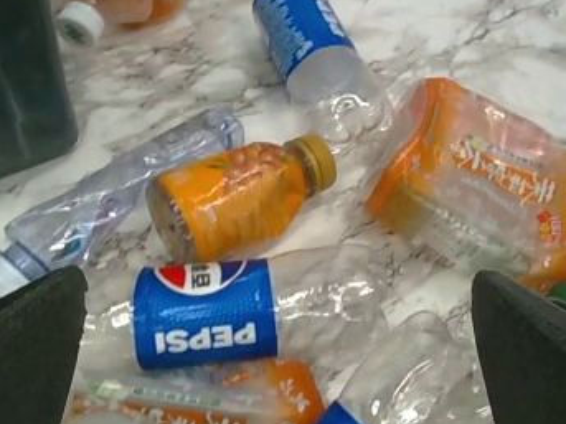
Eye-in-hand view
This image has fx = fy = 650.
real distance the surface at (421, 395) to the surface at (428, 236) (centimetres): 11.3
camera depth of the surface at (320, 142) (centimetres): 42.8
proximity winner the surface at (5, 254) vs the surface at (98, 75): surface at (5, 254)
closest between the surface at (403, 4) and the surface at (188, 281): surface at (188, 281)
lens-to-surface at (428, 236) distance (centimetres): 40.9
